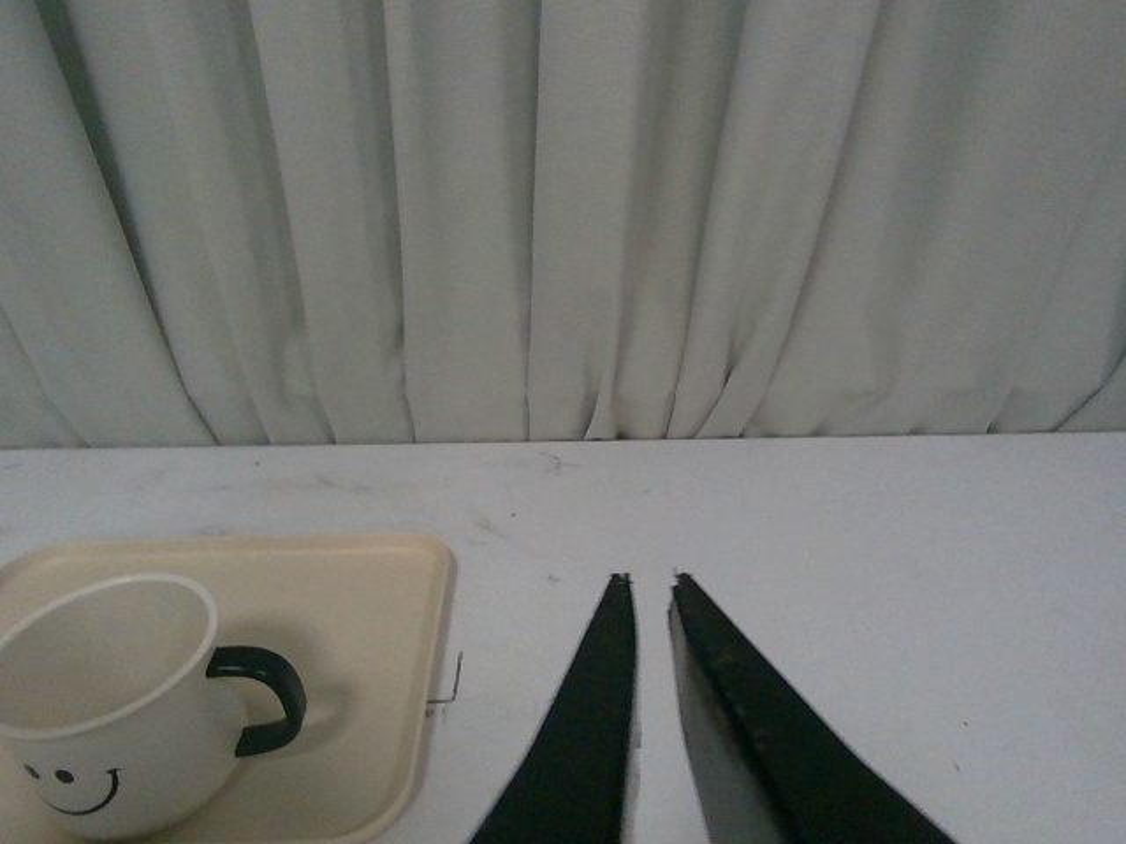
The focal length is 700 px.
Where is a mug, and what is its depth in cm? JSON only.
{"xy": [124, 728], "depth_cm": 28.4}
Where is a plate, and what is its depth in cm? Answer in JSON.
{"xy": [349, 607], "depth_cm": 45.4}
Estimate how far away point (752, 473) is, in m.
0.589
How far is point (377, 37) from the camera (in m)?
0.433
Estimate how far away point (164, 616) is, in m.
0.370
